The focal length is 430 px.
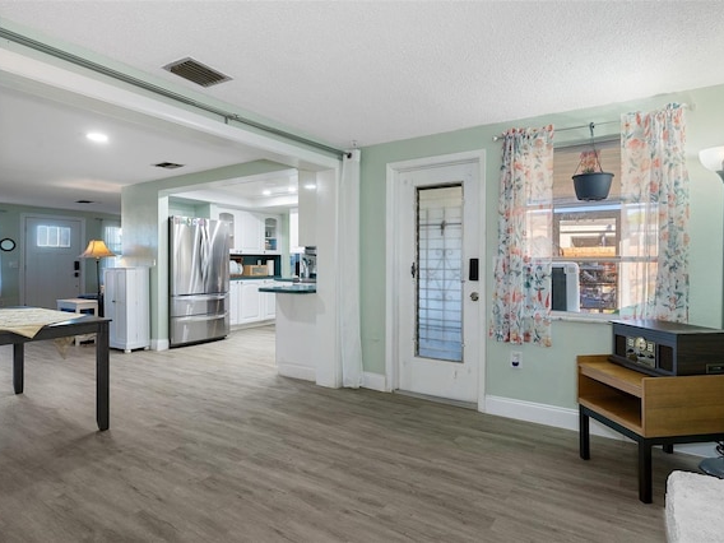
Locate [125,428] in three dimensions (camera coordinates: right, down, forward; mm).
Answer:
(-1750, 1167, 3203)

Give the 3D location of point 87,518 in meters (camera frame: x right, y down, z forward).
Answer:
(-1.32, 1.19, 2.08)

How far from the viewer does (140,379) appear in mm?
4591

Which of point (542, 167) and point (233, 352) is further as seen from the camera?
point (233, 352)

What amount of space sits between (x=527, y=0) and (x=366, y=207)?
2552 millimetres

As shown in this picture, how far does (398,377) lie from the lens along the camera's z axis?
4166 millimetres

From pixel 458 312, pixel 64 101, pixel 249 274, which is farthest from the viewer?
pixel 249 274

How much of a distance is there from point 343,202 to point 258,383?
2.06m

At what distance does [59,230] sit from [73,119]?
23.8ft

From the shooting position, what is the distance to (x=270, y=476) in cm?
249

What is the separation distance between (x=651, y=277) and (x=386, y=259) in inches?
84.2

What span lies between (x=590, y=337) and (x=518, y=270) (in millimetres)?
700

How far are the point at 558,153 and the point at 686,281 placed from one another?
128cm

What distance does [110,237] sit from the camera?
10.3 meters

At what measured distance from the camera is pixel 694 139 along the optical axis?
2.76 metres

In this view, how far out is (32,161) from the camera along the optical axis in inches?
199

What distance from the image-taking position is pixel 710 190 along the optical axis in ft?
8.89

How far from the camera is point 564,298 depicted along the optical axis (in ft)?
10.8

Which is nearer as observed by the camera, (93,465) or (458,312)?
(93,465)

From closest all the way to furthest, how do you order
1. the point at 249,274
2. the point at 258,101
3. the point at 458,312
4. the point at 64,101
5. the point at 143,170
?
the point at 64,101, the point at 258,101, the point at 458,312, the point at 143,170, the point at 249,274

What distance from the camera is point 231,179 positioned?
5.36m

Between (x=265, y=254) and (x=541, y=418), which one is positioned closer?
(x=541, y=418)

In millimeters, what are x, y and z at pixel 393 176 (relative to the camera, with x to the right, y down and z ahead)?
(303, -913, 4108)
